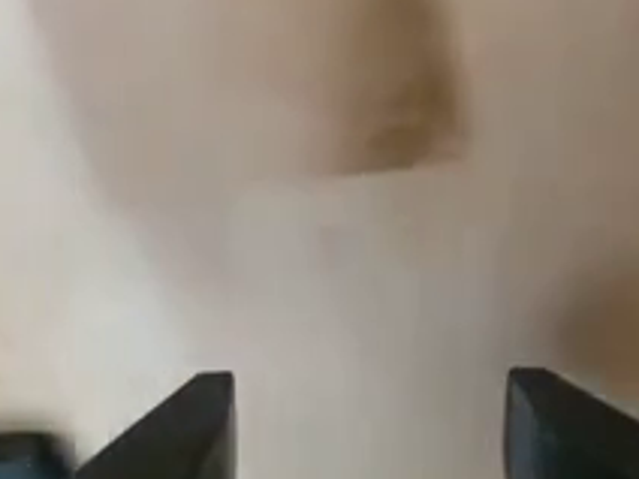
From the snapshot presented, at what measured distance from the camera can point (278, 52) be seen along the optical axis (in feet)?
0.336

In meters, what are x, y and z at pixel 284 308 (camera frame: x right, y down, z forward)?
(-0.004, 0.008, 0.120)

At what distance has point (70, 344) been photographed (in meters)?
0.136

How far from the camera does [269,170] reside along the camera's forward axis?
0.110 meters

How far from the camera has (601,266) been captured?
10.3 cm

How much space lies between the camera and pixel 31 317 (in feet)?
0.444

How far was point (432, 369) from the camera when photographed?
117 millimetres

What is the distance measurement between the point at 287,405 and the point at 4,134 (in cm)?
5.0

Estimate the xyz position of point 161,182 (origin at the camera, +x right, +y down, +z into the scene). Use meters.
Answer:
(-0.019, -0.007, 0.116)

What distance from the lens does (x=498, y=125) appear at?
0.324ft

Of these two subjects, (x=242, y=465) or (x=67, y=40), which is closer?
(x=67, y=40)

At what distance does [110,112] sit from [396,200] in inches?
1.38

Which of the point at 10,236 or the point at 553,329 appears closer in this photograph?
the point at 553,329

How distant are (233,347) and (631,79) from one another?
6.0 centimetres

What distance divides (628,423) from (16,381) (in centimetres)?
9.0

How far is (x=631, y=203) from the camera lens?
3.87 inches

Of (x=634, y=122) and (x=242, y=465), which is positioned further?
(x=242, y=465)

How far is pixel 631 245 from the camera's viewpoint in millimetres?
101

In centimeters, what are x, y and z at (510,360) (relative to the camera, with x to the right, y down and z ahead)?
(2.2, 1.4, 11.3)

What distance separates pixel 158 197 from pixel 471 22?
1.73 inches
